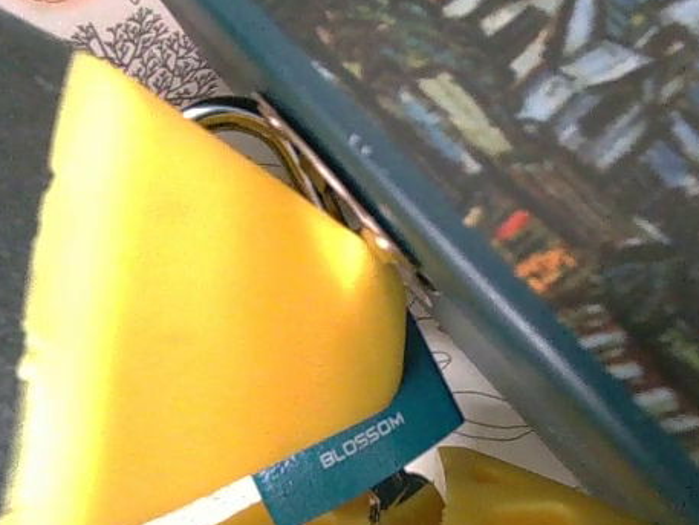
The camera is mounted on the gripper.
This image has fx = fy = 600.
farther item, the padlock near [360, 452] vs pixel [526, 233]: padlock near [360, 452]
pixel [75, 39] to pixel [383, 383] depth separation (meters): 0.087
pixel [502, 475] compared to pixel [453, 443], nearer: pixel [502, 475]
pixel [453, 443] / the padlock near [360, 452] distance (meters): 0.050
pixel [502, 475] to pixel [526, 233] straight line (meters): 0.052
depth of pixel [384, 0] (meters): 0.043
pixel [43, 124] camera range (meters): 0.043
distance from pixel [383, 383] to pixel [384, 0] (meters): 0.037
